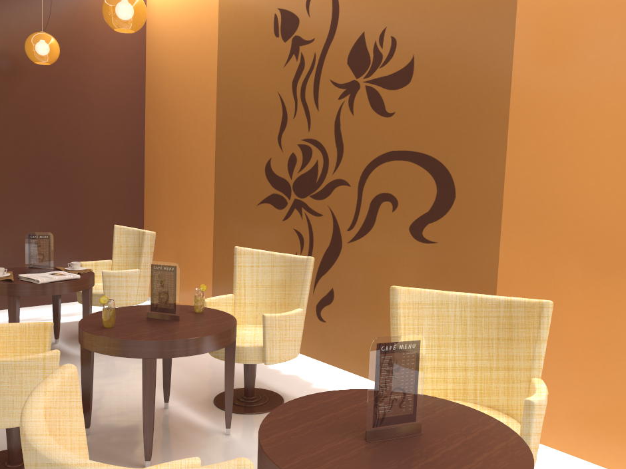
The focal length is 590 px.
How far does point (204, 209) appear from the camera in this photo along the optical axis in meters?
5.88

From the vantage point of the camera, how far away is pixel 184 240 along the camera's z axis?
620cm

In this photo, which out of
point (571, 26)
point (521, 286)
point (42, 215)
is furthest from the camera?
point (42, 215)

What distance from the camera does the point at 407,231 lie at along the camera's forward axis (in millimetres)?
3944

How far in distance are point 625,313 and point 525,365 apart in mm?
674

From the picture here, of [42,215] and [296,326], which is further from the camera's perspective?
[42,215]

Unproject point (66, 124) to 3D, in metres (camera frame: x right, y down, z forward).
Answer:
(-2.60, -1.16, 6.20)

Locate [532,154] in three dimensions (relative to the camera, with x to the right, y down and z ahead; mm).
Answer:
(1210, -440, 3274)

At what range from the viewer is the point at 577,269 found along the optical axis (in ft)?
10.2

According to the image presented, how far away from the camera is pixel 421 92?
3.83m

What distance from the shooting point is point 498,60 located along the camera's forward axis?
134 inches

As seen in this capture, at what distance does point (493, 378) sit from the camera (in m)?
2.81

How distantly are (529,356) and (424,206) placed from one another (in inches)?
55.8

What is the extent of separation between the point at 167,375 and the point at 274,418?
1.95 metres

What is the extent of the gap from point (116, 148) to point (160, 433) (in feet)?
13.2

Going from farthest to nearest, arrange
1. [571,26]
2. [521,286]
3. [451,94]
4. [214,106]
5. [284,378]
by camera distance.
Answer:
1. [214,106]
2. [284,378]
3. [451,94]
4. [521,286]
5. [571,26]

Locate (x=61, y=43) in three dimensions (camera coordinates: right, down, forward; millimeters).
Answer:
(-2598, -1974, 6100)

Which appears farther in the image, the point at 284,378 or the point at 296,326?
the point at 284,378

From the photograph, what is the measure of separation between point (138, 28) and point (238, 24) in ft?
4.63

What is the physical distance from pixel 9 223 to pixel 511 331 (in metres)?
5.09

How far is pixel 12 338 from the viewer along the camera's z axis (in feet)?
10.4

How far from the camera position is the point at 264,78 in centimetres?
507
